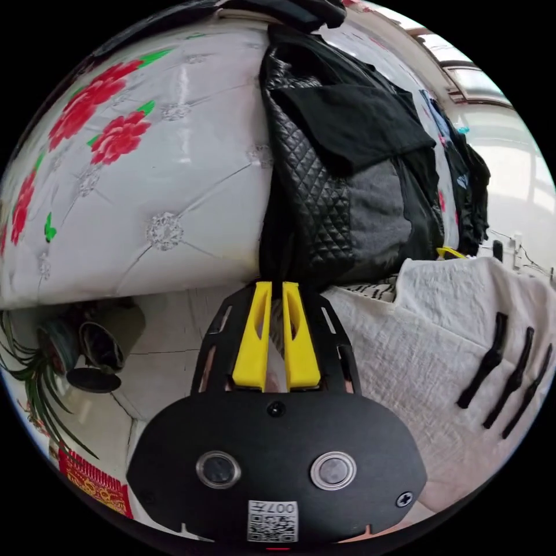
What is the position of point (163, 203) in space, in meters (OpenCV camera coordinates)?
(-0.099, -0.067, 0.107)

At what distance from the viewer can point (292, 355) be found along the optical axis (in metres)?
0.070

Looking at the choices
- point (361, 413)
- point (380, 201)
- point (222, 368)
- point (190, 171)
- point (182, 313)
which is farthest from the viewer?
point (182, 313)

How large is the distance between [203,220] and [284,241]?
75 mm

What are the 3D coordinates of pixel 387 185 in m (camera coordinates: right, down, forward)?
(0.161, -0.145, 0.186)

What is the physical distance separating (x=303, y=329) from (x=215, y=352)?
0.046 metres

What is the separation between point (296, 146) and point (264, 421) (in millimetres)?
196

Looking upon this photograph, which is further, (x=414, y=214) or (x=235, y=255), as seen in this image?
(x=414, y=214)

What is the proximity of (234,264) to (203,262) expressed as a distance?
29 mm

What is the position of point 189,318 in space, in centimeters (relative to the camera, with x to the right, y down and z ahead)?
(-57.3, 22.3, 92.0)

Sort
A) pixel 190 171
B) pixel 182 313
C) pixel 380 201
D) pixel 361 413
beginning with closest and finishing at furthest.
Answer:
1. pixel 361 413
2. pixel 190 171
3. pixel 380 201
4. pixel 182 313

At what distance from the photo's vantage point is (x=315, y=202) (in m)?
0.140

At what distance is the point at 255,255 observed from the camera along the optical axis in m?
0.155

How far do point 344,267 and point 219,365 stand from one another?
15.3 centimetres

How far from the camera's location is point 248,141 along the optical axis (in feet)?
0.406

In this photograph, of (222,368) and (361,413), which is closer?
(361,413)

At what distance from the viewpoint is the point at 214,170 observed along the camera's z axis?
0.119m

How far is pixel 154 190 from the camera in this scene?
0.334 feet

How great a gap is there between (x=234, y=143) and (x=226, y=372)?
18.4 centimetres

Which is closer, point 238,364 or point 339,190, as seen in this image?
point 238,364

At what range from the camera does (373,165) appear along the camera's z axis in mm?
175

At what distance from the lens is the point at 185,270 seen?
13.5 centimetres

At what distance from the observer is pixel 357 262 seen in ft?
0.578
